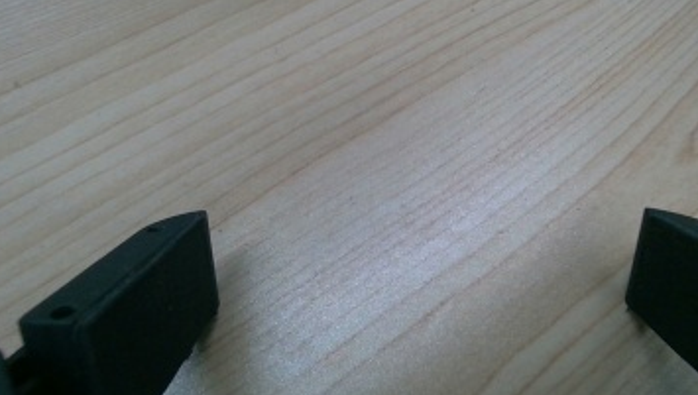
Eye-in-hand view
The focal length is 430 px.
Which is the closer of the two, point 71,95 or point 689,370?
point 689,370
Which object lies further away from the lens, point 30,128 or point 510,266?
point 30,128
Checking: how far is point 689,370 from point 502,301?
44 millimeters
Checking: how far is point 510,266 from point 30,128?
148 millimeters
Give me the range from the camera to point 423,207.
117 millimeters
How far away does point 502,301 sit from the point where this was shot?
104 millimeters
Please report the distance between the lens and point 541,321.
101 millimeters
